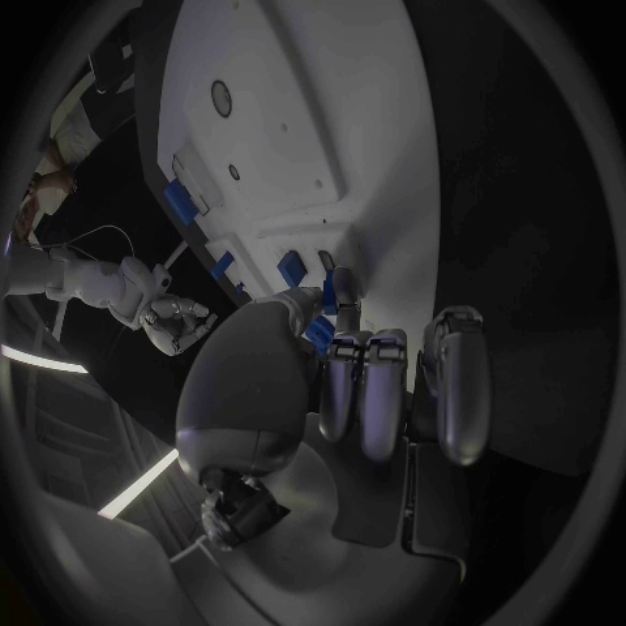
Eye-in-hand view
Estimate depth: point (253, 125). 8.0 centimetres
How much is the distance from point (458, 236) to point (162, 303)? 43.4 centimetres
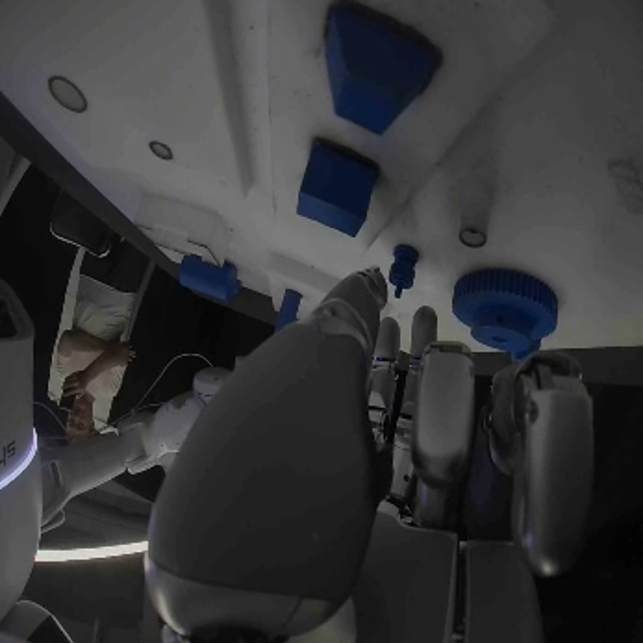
Estimate depth: point (460, 262). 11.9 centimetres
How much is the distance from point (460, 262) to point (406, 258)? 2.9 centimetres
